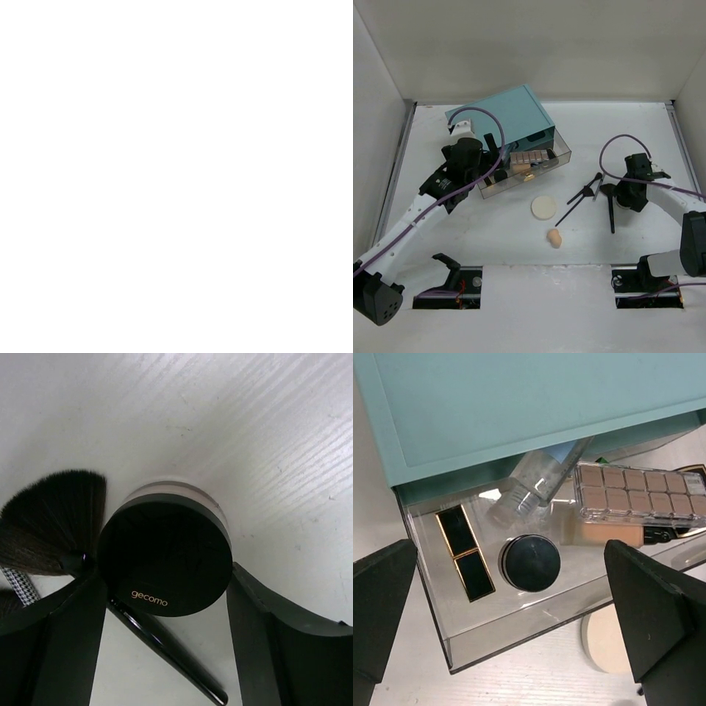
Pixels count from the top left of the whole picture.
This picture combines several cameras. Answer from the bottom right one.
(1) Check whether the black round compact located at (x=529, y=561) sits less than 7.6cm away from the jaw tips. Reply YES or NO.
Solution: NO
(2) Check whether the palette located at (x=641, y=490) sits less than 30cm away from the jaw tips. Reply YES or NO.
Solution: YES
